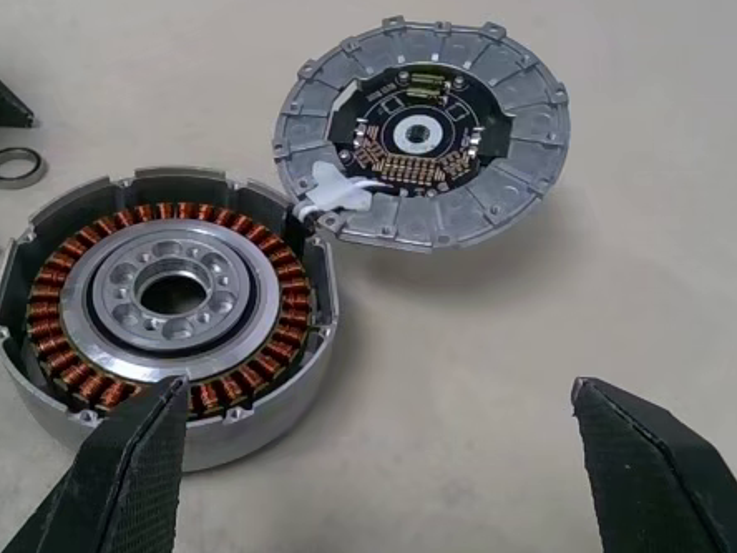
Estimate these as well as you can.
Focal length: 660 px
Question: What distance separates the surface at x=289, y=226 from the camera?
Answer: 19.5 centimetres

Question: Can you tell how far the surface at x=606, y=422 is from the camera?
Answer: 9.7 centimetres

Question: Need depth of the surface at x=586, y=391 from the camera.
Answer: 10.4 centimetres

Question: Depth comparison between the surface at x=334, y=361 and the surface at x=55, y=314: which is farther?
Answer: the surface at x=334, y=361

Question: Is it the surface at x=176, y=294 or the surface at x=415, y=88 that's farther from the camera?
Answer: the surface at x=415, y=88

